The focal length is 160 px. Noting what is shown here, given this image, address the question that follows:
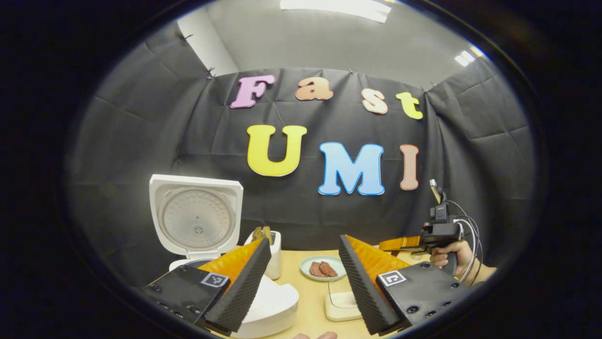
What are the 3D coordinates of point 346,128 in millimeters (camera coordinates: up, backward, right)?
(282, -879, 275)

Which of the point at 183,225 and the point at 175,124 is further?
the point at 175,124

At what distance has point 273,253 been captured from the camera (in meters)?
0.485

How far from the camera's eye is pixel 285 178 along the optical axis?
32.93 inches

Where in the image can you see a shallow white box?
(342, 306)

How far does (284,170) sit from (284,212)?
10.43 inches

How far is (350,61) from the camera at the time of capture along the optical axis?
5.696 feet

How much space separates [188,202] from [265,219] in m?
0.557

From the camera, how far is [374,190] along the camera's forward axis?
2.622 ft

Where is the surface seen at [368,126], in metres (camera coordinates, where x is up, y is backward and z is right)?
(0.309, -0.876, 0.426)

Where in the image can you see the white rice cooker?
(263, 306)

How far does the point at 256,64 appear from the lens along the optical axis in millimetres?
1929

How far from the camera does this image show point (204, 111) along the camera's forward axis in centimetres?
91.5

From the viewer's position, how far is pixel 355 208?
79.8cm

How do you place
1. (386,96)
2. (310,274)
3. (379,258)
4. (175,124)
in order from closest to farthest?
(379,258), (310,274), (175,124), (386,96)

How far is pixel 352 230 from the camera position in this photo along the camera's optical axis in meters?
0.781

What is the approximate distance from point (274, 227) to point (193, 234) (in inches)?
21.00

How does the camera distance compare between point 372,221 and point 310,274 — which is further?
point 372,221

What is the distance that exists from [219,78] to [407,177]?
168.6 centimetres
